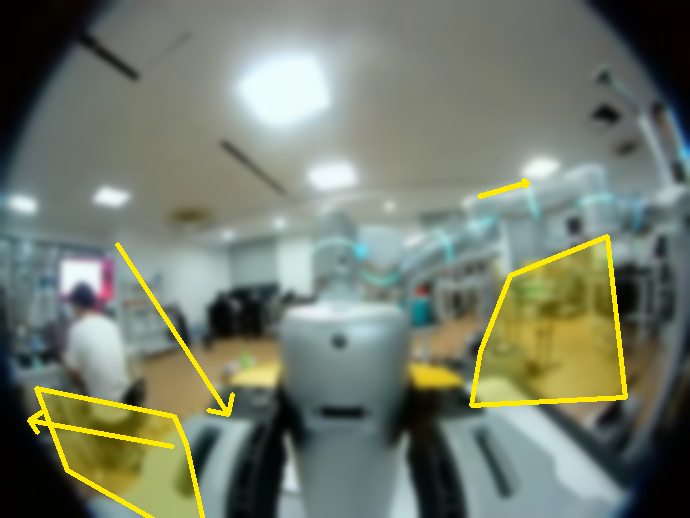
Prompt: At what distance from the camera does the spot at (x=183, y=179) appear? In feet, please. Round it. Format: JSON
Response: {"answer_ft": 7}

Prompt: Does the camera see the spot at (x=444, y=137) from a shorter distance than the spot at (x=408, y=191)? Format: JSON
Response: {"answer": true}

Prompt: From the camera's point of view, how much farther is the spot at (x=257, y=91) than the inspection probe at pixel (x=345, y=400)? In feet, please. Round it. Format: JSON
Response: {"answer_ft": 4}

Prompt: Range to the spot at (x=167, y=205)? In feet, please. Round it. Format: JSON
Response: {"answer_ft": 9}

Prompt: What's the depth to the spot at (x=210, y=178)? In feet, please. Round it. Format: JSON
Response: {"answer_ft": 8}

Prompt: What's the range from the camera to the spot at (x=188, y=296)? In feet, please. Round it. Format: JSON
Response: {"answer_ft": 14}

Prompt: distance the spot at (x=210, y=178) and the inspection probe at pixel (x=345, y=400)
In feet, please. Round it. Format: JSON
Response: {"answer_ft": 11}

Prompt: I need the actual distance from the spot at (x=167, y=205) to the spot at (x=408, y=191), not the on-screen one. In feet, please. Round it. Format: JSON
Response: {"answer_ft": 14}

